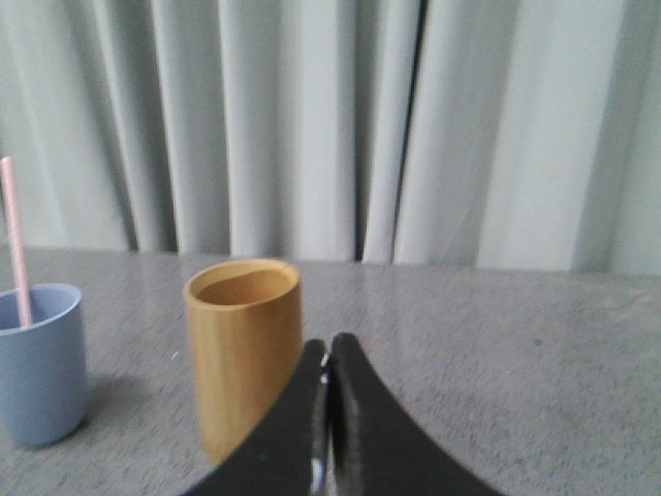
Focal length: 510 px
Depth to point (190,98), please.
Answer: 28.2 inches.
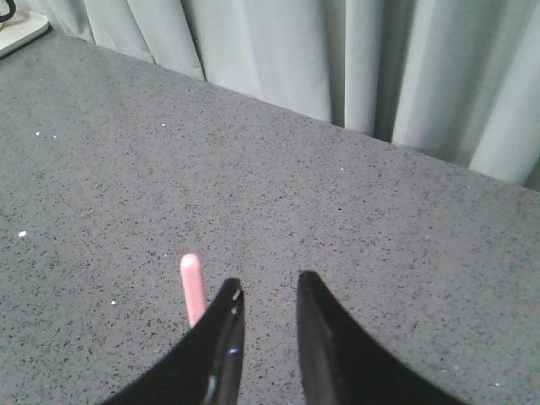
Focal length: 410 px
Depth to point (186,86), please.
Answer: 22.7 inches.
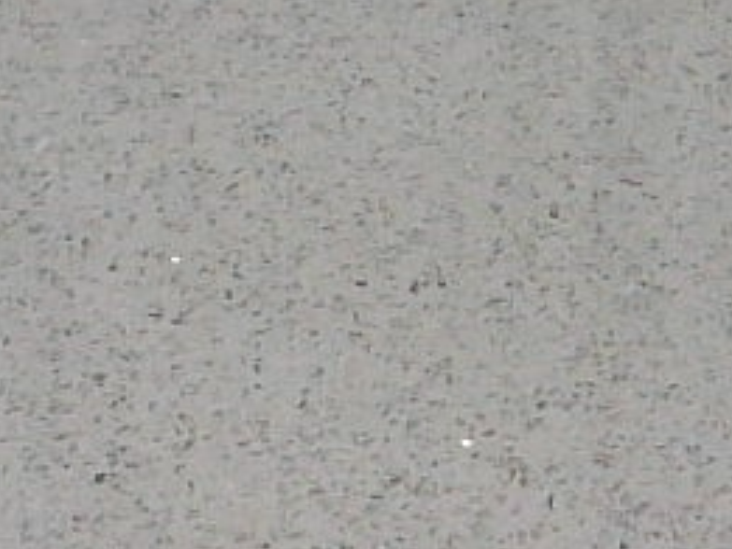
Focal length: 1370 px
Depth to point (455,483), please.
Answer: 12.4 inches.
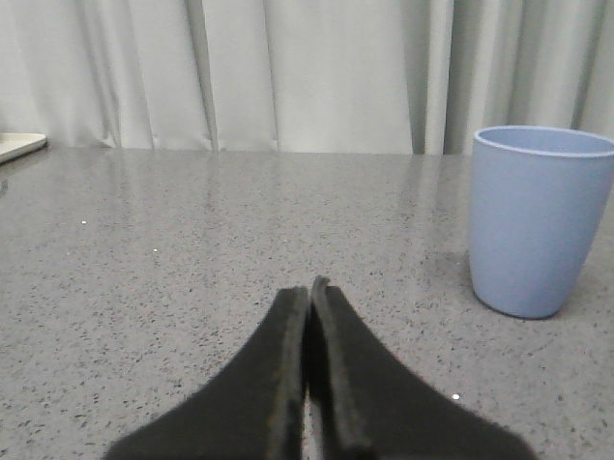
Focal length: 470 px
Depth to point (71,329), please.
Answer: 11.0 inches.
